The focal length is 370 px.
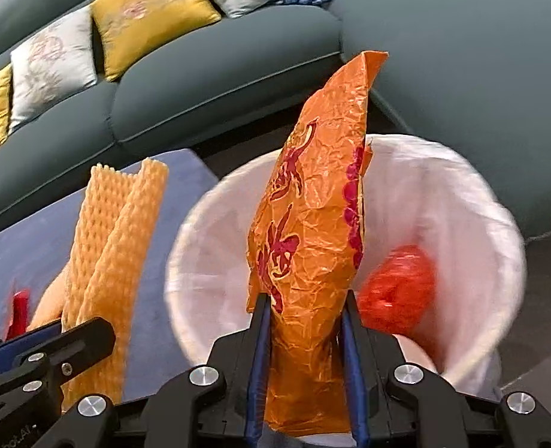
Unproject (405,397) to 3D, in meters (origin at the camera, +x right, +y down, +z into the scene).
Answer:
(0.027, 0.038, 0.071)

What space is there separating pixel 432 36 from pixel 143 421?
836 millimetres

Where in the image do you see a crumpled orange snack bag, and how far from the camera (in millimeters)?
[313, 243], 105 millimeters

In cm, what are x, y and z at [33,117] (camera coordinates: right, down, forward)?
(-90.2, -38.0, 111.7)

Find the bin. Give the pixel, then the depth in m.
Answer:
[478, 207], 0.240 m

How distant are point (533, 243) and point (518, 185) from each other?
90 millimetres

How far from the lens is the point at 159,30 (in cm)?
107.1

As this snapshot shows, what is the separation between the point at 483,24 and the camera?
2.158ft

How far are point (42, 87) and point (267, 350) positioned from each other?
55.20 inches

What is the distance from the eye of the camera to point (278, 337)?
107 millimetres

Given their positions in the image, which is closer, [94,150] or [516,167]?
[516,167]

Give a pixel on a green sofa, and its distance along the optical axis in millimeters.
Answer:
(514,87), 510 millimeters

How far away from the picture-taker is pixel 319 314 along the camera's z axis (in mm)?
100

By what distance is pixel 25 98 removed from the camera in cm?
109.8

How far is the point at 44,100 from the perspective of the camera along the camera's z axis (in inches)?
43.22

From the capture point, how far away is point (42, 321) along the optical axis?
0.362 m

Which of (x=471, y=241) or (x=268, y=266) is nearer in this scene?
(x=268, y=266)

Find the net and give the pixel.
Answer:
(112, 255)

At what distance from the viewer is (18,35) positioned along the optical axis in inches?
47.02

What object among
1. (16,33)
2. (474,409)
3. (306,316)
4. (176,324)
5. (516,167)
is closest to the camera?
(474,409)

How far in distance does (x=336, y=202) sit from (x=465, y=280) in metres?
0.230
